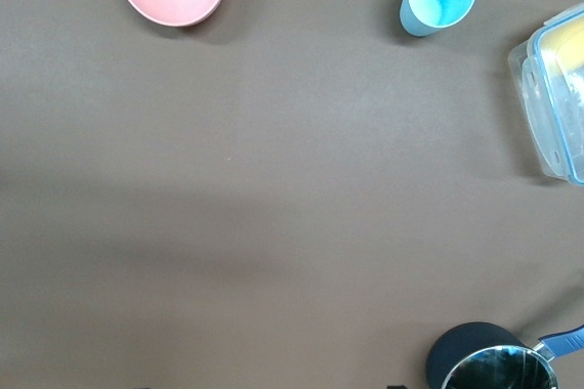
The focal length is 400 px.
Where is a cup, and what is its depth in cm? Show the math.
Pixel: (423, 17)
Edges: (401, 18), (462, 18)
Size in pixels = 462 − 401 = 61 px
Physical size ≈ 7.5 cm
Depth = focal length × physical size / size in pixels = 400 × 7.5 / 61 = 49.2 cm
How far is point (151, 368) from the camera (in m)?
0.666
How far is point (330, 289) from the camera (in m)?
0.621
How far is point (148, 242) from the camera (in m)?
0.606
